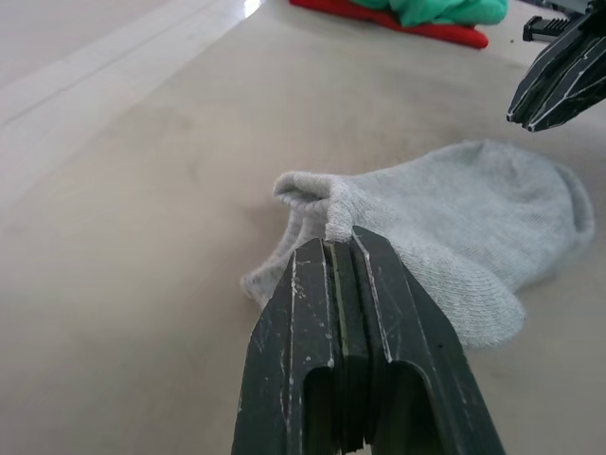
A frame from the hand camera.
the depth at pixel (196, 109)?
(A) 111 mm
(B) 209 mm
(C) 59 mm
B
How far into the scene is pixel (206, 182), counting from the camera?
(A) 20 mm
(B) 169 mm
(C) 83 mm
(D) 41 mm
B
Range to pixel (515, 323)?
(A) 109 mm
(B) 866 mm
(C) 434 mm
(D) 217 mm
A
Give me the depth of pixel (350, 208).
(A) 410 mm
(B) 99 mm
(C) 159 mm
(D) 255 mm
B
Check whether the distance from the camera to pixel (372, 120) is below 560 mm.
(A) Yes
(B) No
A
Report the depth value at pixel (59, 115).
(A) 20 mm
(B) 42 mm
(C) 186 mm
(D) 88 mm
C
